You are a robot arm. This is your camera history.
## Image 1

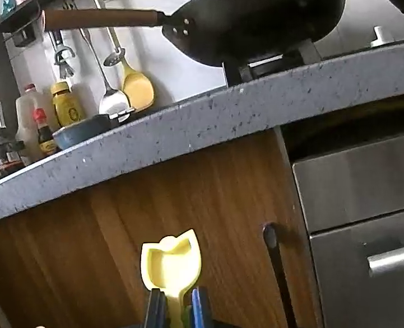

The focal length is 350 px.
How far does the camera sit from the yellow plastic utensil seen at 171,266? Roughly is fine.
Somewhere near 0.13 m.
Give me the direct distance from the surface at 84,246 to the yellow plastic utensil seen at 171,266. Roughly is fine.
Best guess: 0.30 m.
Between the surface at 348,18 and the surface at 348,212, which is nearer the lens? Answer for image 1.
It's the surface at 348,212.
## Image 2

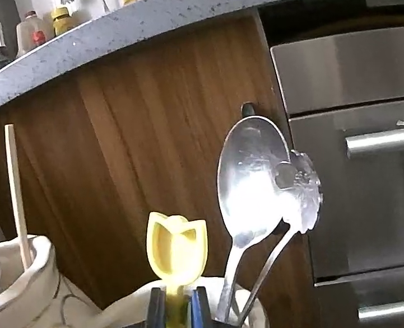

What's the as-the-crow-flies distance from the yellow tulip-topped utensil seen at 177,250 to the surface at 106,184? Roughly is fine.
Approximately 0.30 m.
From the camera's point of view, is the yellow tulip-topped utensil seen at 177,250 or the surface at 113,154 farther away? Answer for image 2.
The surface at 113,154.
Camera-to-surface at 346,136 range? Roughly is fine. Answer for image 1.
About 0.34 m from the camera.
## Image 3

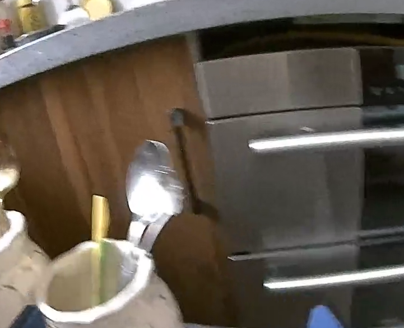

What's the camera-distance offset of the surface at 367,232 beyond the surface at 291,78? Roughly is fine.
My estimate is 0.07 m.
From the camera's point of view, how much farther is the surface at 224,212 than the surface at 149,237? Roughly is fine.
by 0.28 m
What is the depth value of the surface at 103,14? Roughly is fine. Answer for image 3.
Close to 0.90 m.
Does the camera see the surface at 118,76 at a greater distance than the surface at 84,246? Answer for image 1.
yep
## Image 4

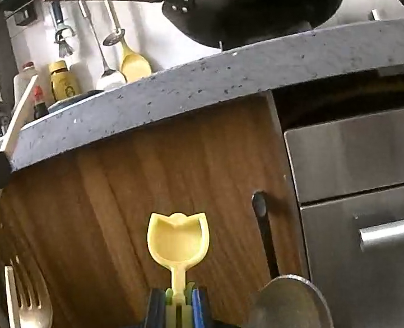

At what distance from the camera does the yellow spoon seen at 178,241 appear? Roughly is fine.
0.14 m.
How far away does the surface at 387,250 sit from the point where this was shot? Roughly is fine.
It's roughly 0.33 m from the lens.
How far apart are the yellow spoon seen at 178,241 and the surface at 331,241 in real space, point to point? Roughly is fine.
Estimated: 0.25 m.
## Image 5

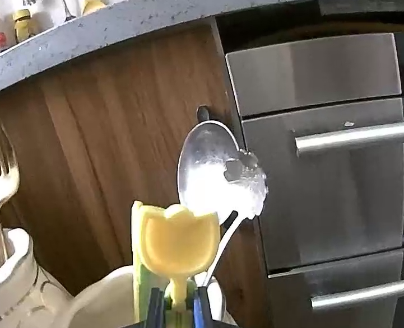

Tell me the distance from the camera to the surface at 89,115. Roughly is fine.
Somewhere near 0.40 m.
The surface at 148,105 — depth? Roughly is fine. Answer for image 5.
0.39 m.
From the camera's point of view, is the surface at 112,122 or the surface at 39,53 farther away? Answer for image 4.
The surface at 39,53, it's more distant.
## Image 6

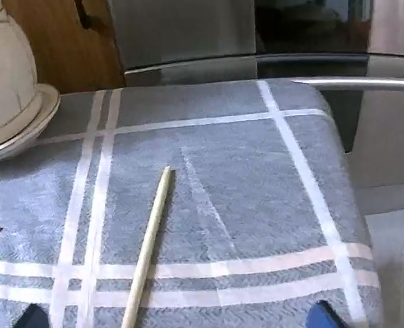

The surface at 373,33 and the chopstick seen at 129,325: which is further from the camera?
The surface at 373,33 is the more distant one.
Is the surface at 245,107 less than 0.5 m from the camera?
yep
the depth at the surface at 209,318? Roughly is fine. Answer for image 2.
0.10 m or so.
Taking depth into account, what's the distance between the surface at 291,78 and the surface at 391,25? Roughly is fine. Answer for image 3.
0.23 m or so.
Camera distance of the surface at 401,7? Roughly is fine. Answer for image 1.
Roughly 0.56 m from the viewpoint.
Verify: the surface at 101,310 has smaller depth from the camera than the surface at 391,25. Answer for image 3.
yep
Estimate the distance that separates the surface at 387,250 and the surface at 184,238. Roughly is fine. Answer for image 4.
They're about 0.28 m apart.
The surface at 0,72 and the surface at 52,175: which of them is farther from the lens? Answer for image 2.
It would be the surface at 52,175.
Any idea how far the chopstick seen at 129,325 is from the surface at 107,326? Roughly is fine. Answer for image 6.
Roughly 0.01 m.
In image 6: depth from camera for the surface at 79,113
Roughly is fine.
0.27 m, roughly.
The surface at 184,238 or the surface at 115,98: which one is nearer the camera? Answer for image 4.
The surface at 184,238.
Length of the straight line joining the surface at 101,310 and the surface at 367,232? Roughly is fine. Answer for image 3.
Estimated: 0.44 m.
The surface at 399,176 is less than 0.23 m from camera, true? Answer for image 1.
nope
